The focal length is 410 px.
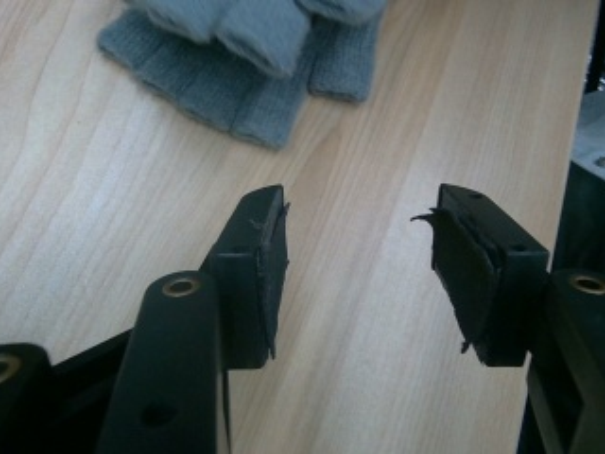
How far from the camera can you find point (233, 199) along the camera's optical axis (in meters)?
0.177

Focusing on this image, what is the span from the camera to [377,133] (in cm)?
19.6

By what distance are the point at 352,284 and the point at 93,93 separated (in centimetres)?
13.7

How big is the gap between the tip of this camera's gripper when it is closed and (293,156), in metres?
0.086

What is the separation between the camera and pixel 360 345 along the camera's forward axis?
0.551 feet

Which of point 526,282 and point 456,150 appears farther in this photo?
point 456,150

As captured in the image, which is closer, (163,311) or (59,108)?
(163,311)

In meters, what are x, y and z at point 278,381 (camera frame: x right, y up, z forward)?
(-0.009, -0.060, 0.160)

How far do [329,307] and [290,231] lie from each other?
0.118ft

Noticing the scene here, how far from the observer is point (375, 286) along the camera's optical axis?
17.5 centimetres

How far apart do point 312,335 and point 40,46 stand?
0.554ft

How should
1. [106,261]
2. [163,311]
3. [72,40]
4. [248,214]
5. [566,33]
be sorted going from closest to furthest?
[163,311], [248,214], [106,261], [72,40], [566,33]

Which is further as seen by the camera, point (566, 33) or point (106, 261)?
point (566, 33)

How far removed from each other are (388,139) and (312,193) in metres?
0.048

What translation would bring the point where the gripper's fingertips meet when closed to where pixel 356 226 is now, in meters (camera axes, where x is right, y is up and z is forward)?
(0.011, -0.004, 0.074)

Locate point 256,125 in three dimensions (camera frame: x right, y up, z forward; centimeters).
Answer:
(-2.0, 4.4, 18.0)

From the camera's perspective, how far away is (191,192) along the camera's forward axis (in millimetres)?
175

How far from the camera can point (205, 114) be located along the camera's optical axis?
0.179 m

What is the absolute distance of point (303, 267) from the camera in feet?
0.569

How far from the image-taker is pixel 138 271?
0.538 feet

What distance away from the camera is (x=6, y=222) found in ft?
0.534

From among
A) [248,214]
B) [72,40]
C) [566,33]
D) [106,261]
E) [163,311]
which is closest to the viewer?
[163,311]

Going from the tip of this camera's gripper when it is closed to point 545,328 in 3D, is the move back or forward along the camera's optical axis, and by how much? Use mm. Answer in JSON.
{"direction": "back", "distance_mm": 34}

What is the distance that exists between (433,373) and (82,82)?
0.194 metres

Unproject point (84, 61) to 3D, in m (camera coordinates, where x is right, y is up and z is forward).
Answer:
(-0.094, 0.072, 0.185)

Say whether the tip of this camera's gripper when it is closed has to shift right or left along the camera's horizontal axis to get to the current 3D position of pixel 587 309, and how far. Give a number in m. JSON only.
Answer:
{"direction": "right", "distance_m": 0.034}

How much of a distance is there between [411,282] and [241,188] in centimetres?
8.5
